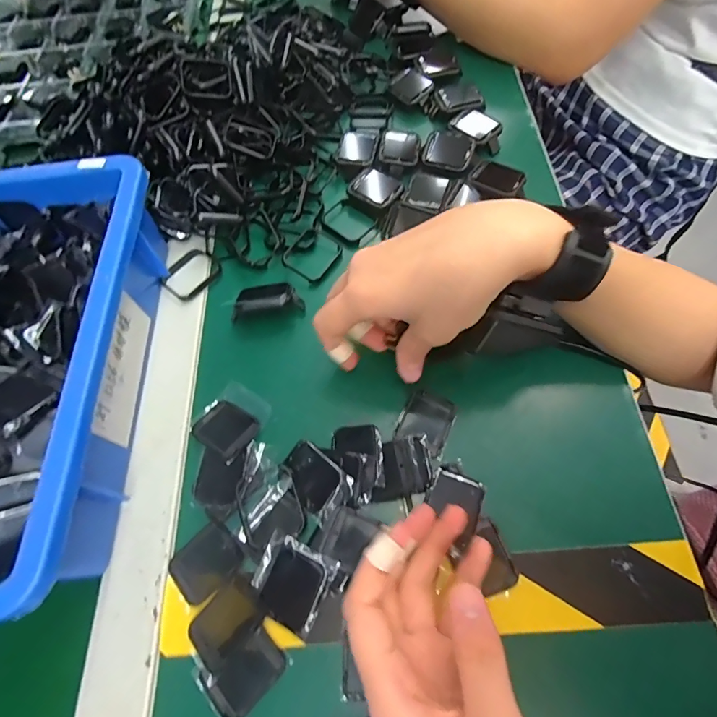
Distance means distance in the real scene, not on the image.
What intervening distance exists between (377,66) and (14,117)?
39.4 centimetres

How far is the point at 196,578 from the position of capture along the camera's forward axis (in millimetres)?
251

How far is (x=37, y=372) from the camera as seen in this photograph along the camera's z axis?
267 millimetres

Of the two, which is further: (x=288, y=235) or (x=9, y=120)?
(x=9, y=120)

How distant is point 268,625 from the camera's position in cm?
23.7

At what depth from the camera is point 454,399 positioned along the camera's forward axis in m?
0.292

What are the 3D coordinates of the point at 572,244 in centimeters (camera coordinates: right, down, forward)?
(10.8, -5.7, 21.5)

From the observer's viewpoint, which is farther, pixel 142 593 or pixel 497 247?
pixel 142 593

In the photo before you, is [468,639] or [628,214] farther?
[628,214]

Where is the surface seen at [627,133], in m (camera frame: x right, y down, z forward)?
(0.364, -0.305, 0.580)

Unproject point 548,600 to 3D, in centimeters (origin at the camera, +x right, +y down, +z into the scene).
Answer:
(10.5, 13.3, 23.5)

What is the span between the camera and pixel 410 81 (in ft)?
1.418

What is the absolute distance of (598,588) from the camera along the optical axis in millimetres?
236

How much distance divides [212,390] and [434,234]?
0.187 metres

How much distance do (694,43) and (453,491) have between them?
24.50 inches

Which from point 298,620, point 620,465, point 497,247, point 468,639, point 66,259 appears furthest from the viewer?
point 66,259

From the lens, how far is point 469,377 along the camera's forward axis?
11.72 inches

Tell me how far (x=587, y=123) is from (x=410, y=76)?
1.091 ft

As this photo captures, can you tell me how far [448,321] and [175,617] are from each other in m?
0.225

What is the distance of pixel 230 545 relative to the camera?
256 millimetres

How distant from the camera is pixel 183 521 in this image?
0.266m

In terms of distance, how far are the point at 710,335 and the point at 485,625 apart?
22.5 centimetres

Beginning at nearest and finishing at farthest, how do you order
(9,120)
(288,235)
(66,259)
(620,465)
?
(620,465) < (66,259) < (288,235) < (9,120)
